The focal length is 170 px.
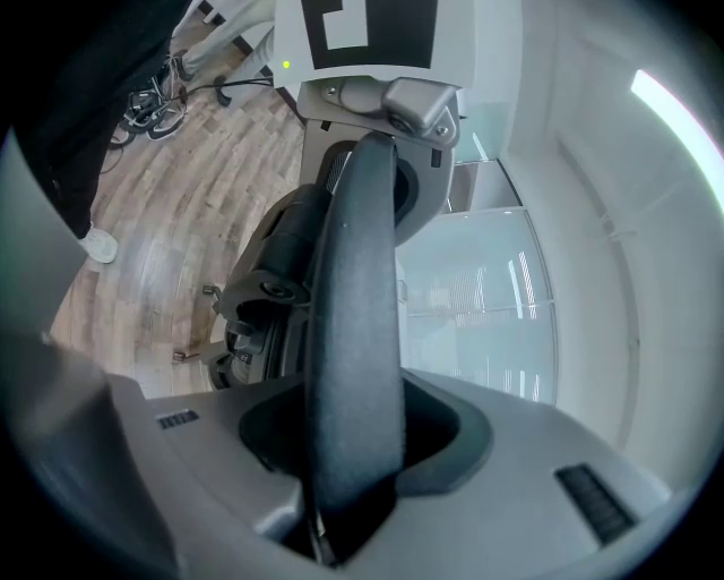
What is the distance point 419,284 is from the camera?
68.95 inches

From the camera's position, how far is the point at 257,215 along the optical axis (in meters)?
1.091

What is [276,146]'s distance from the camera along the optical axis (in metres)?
1.201

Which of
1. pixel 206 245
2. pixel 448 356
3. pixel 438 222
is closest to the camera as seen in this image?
pixel 206 245

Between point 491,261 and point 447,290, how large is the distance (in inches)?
22.14

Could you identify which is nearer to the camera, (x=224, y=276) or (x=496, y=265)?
(x=224, y=276)

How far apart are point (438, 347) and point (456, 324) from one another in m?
0.281

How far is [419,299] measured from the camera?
1.712m

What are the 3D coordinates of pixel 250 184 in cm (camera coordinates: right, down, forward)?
(-83.6, -75.6, 101.1)

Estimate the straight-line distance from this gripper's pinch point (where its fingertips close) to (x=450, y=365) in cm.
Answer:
172.1

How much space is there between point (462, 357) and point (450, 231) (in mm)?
1325

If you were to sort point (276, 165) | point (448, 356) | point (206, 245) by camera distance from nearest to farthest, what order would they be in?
1. point (206, 245)
2. point (276, 165)
3. point (448, 356)

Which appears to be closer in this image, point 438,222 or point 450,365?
point 450,365

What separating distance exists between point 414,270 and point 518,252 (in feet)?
3.746

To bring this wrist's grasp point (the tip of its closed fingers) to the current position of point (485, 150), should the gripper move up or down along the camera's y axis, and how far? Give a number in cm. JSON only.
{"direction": "up", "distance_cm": 190.0}

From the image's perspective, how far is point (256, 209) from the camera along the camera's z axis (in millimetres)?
1078

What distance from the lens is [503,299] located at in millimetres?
1377

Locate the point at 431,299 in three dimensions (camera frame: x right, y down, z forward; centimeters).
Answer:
(68.7, 13.3, 166.5)

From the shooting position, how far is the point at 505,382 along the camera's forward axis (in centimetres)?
119.5

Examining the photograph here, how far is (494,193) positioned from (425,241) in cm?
122.0

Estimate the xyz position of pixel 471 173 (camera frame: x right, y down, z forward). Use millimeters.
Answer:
(1499, -1578, 1902)

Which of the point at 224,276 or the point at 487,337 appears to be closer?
the point at 224,276

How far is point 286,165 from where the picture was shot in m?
1.340

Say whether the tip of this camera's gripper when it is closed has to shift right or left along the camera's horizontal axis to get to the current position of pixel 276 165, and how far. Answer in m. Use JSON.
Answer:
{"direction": "left", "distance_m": 0.767}

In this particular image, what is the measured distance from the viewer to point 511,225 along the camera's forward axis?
1461 millimetres

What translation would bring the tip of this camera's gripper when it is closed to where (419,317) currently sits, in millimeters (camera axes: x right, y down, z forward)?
(565, 263, 1563)

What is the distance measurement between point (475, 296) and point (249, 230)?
79.16 inches
